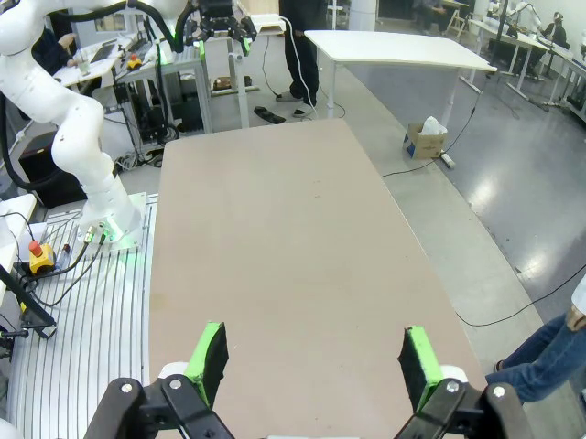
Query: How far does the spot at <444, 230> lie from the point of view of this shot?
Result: roughly 191.2 cm
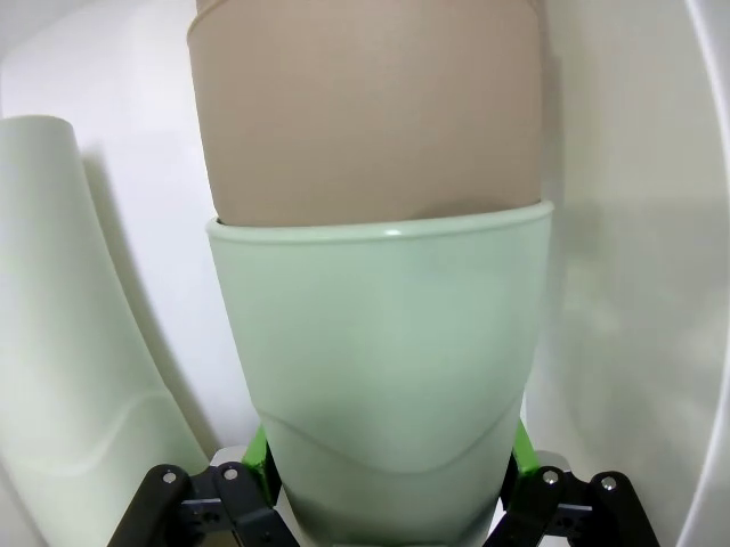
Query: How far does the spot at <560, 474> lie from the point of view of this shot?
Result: roughly 8.9 cm
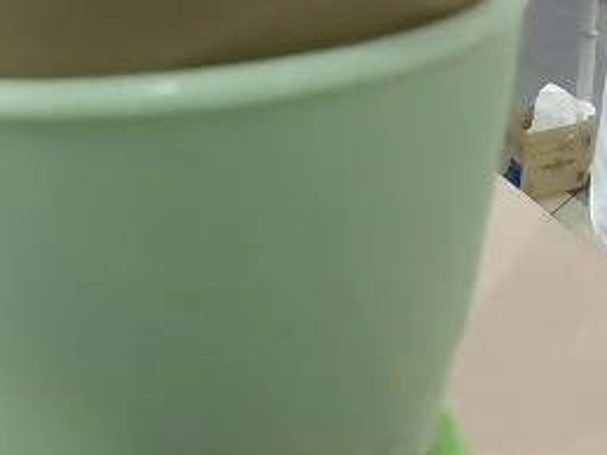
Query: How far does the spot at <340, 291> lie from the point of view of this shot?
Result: roughly 6.8 cm
